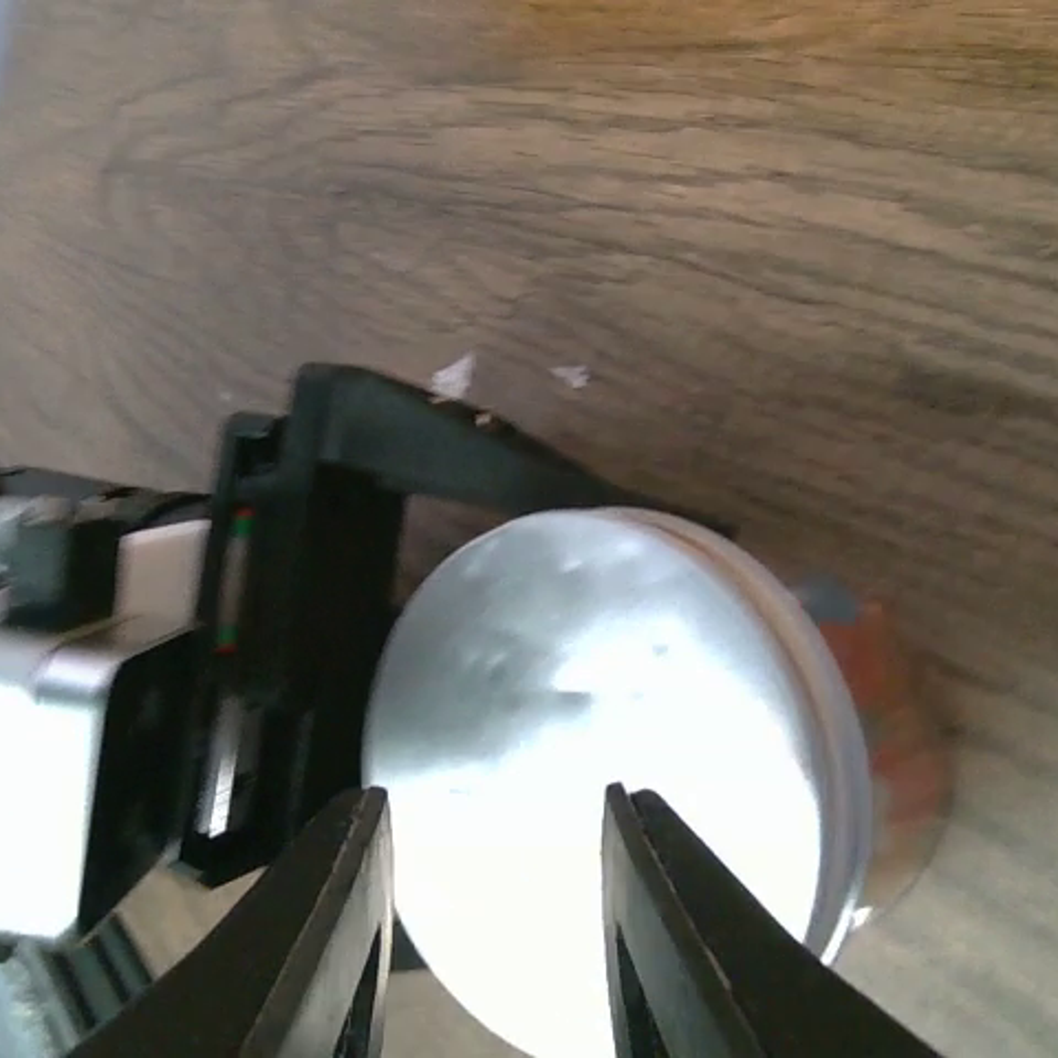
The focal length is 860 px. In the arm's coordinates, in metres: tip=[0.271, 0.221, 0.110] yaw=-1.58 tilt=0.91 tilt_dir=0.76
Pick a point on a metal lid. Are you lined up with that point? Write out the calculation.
Metal lid: pixel (576, 655)
Spot straight below the gripper: (827, 768)
Gap right in the image ~ -0.012 m
Gap up in the image ~ 0.021 m
Image right, in the arm's axes = (cos(yaw), sin(yaw)) = (cos(-1.58), sin(-1.58)) = (-0.009, -1.000)
Image up, in the arm's axes = (-sin(yaw), cos(yaw)) = (1.000, -0.009)
Move = gap right * image right + gap up * image up = -0.012 * (-0.009, -1.000) + 0.021 * (1.000, -0.009) = (0.021, 0.012) m
New position = tip + move = (0.271, 0.221) + (0.021, 0.012) = (0.292, 0.233) m
Distance to move = sqrt(0.021**2 + 0.012**2) = 0.024 m
Lined up (within 0.02 m)? 0.024 >= 0.02, so no
